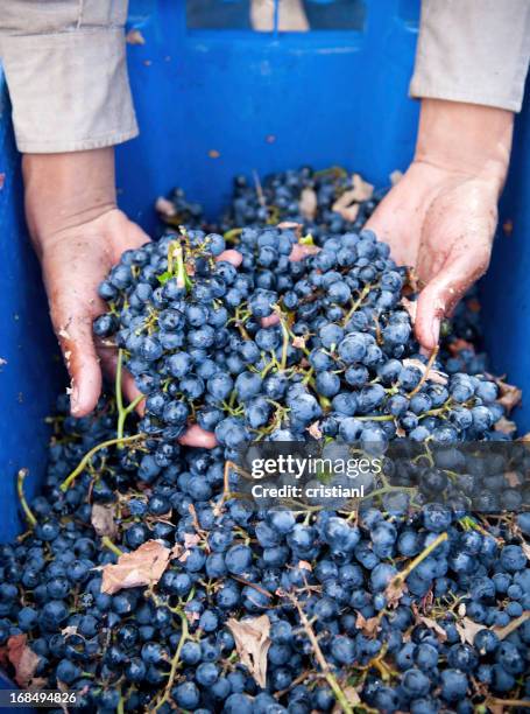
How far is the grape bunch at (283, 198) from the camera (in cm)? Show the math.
Opposite edges: (155, 203), (378, 203)
Physical span ≈ 20.7 cm
Span in the image = 378 - 155 = 223 px
Focal length ≈ 660 px
Distance = focal length × physical span / span in the image = 660 × 20.7 / 223 = 61.3 cm
